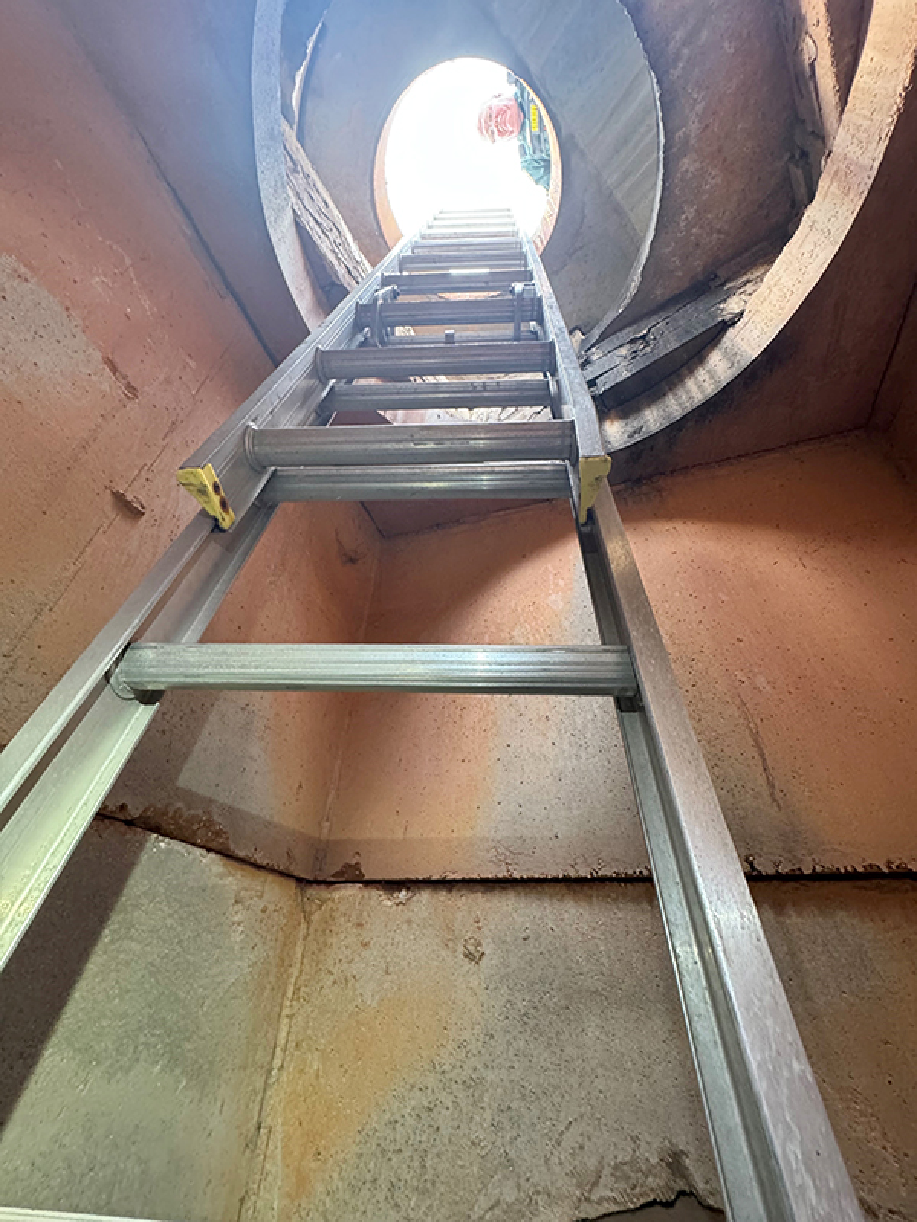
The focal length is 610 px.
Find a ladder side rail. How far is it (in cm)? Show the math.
Pixel: (283, 394)
Edges: (207, 507), (408, 239)
Size in pixels = sqrt((408 - 207)^2 + (507 - 239)^2) = 335 px
Actual size: about 45.0 cm
Depth = focal length * actual size / size in pixels = 610 * 45.0 / 335 = 81.9 cm
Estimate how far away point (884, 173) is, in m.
1.066
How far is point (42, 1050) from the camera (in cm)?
63.3
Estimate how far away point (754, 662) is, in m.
1.086
